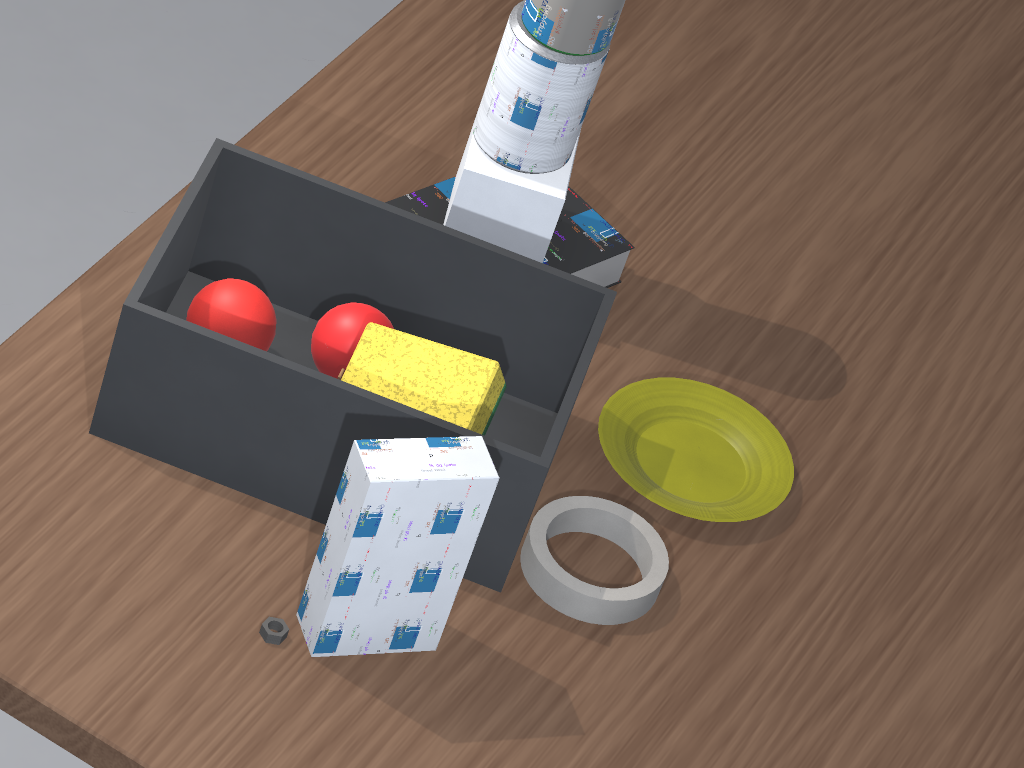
From where the picture was taken, the plate @ (696,449) is about 274 cm away.
In the depth comparison of pixel (602,206) and the nut @ (276,626), the closer one is the nut @ (276,626).
The depth of the can @ (534,101) is 269 cm.
The distance between the lens and pixel (327,307) is 272 cm.
In camera coordinates, pixel (550,670) has a depth of 254 cm.
Measured from the camera, pixel (382,557) is 244 cm away.
